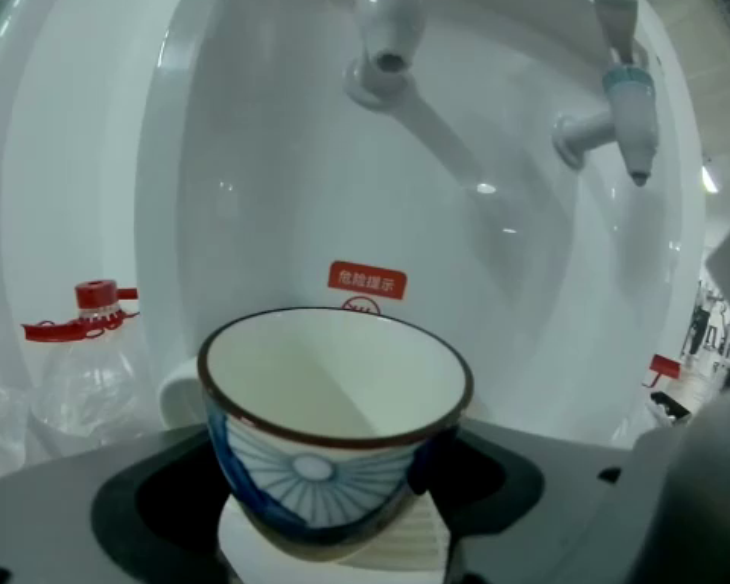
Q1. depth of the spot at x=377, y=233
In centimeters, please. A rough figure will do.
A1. about 10 centimeters

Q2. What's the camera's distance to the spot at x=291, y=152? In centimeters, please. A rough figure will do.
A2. about 9 centimeters

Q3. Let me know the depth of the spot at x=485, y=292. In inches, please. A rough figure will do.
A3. about 4 inches

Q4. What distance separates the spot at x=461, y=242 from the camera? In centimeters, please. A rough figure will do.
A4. about 10 centimeters

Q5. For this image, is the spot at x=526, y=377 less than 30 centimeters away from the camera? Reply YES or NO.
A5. YES

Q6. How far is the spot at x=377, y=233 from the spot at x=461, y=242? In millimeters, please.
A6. about 38 millimeters

